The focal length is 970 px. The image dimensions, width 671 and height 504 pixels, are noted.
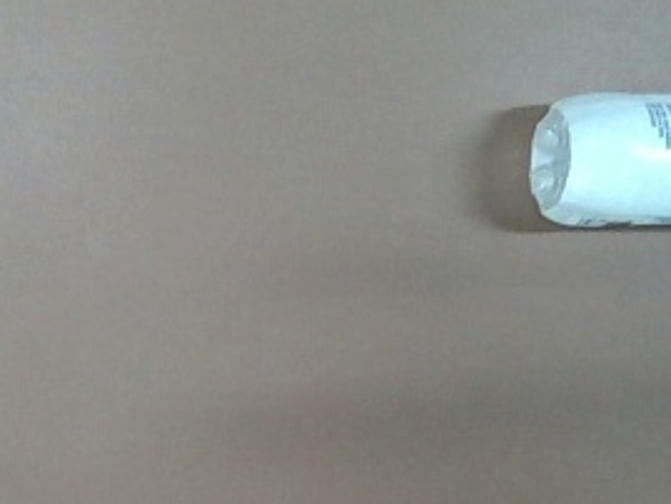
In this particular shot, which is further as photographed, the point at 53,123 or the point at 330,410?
the point at 330,410

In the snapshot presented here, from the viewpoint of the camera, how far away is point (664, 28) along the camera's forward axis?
64.9 cm

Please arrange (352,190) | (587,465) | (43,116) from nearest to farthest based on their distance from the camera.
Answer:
(43,116)
(352,190)
(587,465)

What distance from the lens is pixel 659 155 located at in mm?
578

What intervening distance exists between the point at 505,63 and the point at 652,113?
94 mm

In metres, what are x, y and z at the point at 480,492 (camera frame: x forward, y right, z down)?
(0.653, 0.095, 0.160)

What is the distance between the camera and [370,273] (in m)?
0.627

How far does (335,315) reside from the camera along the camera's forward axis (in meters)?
0.625

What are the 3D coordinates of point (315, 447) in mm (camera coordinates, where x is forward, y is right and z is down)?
(629, -13, 128)

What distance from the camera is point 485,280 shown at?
0.641 meters

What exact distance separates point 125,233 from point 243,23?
0.470 feet

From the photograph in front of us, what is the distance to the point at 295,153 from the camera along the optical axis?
61.3 centimetres

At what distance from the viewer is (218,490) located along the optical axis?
62.0cm

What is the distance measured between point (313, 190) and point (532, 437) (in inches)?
8.59

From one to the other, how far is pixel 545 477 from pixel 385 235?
0.195m

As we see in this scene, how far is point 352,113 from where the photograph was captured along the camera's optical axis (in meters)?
0.617

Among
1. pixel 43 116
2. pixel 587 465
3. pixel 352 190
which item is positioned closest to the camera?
pixel 43 116

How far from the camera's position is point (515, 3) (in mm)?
630

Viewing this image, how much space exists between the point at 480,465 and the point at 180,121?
0.969ft

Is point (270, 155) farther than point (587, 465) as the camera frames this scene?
No

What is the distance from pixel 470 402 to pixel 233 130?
0.232m

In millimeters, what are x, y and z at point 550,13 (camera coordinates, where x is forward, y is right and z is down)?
(635, 124, -140)

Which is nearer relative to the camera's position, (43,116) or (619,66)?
(43,116)
